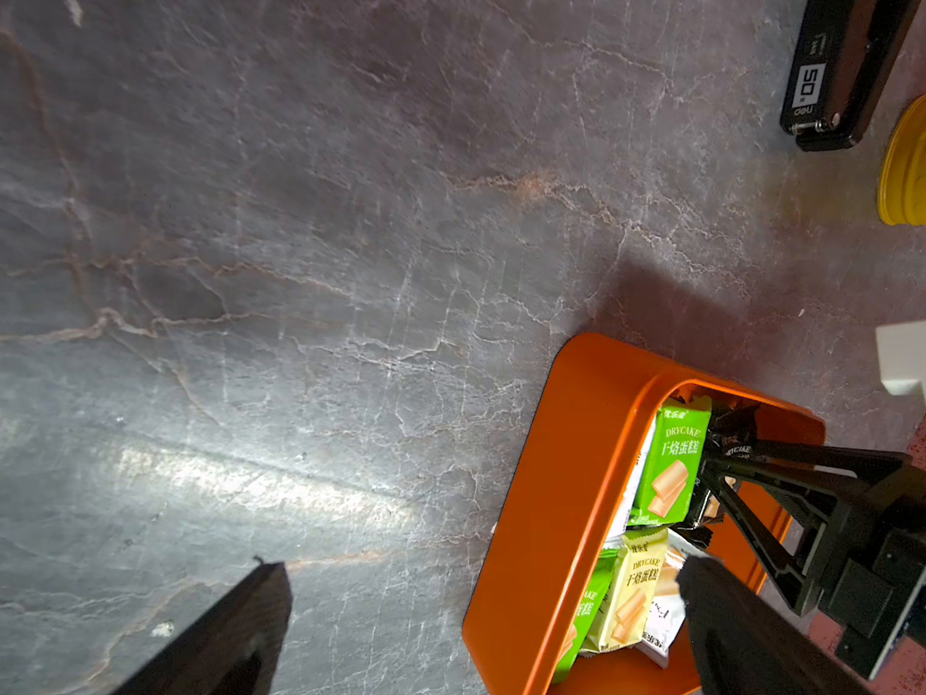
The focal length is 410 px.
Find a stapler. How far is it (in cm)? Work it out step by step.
Pixel: (844, 63)
Edge pixels: (795, 48), (890, 72)
Apparent span = sqrt((890 - 795)^2 + (72 - 48)^2) = 98 px
True span ≈ 5.1 cm
Depth = focal length * true span / apparent span = 410 * 5.1 / 98 = 21.3 cm
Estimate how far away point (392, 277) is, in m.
0.157
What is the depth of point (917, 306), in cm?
44.1
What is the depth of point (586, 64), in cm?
17.2
